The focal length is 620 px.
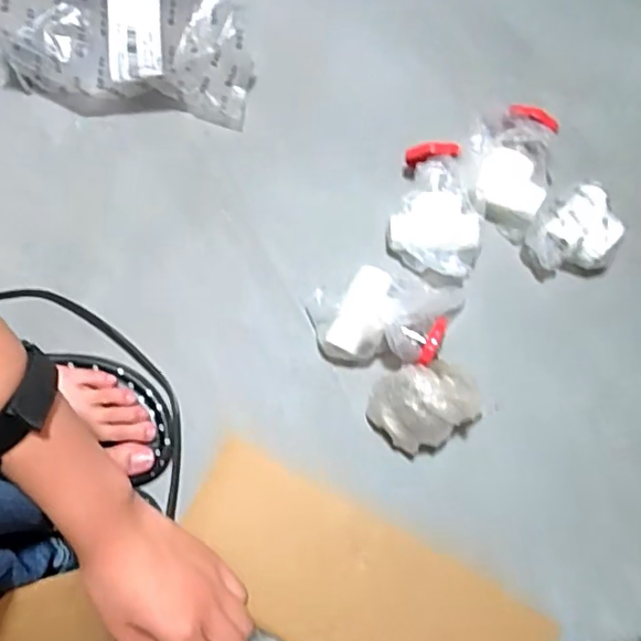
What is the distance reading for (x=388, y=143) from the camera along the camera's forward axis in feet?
1.837

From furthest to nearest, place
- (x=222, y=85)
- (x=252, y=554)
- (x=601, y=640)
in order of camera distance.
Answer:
(x=222, y=85) → (x=601, y=640) → (x=252, y=554)

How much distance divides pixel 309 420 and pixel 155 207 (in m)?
0.227

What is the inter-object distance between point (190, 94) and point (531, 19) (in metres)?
0.320

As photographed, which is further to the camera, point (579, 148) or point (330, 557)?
point (579, 148)

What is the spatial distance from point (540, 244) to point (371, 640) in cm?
32.5

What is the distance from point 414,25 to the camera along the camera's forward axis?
57.7 centimetres

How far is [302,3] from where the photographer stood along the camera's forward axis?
0.580 metres

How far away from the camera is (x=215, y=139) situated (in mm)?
556

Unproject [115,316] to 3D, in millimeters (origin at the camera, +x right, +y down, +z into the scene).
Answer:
(-170, -4, 518)

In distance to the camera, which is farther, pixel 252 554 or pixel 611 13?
pixel 611 13

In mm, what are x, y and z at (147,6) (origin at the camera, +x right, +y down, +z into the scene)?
(-134, -244, 484)

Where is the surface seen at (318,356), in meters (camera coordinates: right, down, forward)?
(-0.002, 0.030, 0.523)

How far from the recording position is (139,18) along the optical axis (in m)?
0.486

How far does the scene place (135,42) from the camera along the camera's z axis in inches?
19.39

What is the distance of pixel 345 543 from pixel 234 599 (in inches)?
3.29

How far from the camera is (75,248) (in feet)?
1.751

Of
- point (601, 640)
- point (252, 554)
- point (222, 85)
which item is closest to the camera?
point (252, 554)

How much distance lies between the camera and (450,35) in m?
0.575

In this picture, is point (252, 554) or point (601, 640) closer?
point (252, 554)

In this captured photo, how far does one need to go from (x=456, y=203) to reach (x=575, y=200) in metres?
0.100

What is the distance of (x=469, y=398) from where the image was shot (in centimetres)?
46.4

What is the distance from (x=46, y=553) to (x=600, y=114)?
0.567 metres
